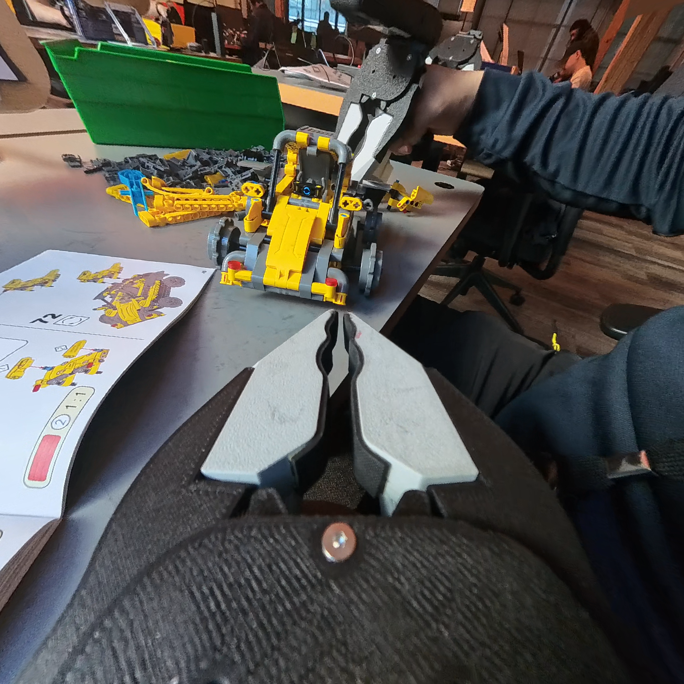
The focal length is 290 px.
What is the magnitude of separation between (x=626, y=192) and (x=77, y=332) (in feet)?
1.723

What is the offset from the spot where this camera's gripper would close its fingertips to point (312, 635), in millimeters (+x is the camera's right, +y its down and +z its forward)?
(-4, 56, -112)

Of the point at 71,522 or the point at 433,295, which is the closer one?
the point at 71,522

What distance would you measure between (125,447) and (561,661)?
15.3 centimetres

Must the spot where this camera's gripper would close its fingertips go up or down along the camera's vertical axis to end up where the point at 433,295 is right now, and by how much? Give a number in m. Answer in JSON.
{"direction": "up", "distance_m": 0.223}

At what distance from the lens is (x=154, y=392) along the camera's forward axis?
0.148m

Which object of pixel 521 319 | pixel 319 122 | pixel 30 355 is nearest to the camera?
pixel 30 355

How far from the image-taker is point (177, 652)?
0.127 ft

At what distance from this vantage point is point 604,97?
313mm

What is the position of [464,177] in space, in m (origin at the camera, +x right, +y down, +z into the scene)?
(0.266, -0.357, 0.624)

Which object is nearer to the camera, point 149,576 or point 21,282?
point 149,576

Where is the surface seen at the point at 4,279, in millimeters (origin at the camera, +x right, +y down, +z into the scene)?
(-219, -40, 186)

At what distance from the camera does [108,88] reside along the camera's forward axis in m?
0.382

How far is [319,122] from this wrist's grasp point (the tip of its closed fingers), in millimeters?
688

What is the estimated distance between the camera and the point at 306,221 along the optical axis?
200 millimetres

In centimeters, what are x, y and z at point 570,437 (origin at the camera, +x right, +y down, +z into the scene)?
(14.8, 6.2, 18.6)

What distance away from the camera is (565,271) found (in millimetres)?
1885

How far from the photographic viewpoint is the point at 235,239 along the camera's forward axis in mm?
221

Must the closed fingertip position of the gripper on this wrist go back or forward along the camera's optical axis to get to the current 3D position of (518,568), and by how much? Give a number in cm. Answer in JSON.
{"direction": "back", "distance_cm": 10.5}

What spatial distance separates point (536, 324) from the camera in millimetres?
1421

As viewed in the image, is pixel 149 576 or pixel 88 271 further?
pixel 88 271

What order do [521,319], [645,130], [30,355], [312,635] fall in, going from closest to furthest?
[312,635]
[30,355]
[645,130]
[521,319]

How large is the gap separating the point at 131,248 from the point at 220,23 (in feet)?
7.786

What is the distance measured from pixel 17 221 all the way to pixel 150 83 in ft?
0.948

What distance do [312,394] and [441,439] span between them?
0.037 metres

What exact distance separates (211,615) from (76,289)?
0.227 meters

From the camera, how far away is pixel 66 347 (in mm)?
140
